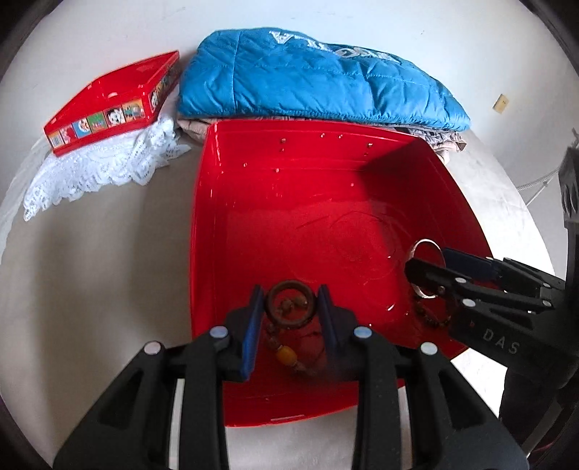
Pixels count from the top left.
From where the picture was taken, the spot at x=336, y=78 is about 22 cm away.
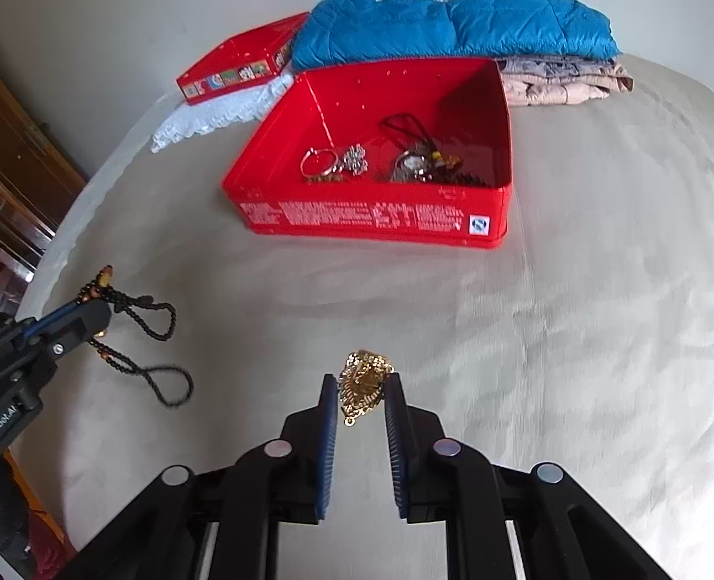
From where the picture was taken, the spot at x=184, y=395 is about 27 cm away.
